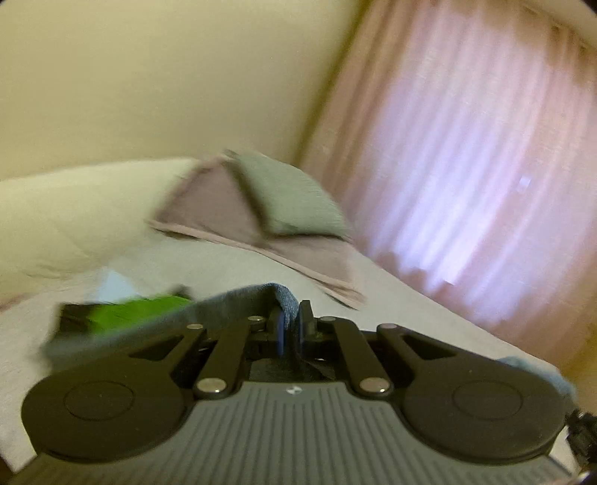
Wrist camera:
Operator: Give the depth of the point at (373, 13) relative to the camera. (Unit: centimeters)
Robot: ~136.6 centimeters
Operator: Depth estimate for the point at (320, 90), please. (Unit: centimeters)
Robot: ~166.6 centimeters
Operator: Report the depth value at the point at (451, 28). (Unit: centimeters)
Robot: ~117.2 centimeters
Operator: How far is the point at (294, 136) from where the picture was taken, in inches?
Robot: ~68.8 inches
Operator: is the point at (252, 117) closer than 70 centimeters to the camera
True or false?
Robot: false
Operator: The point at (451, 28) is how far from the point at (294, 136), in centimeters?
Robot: ~131.6 centimeters
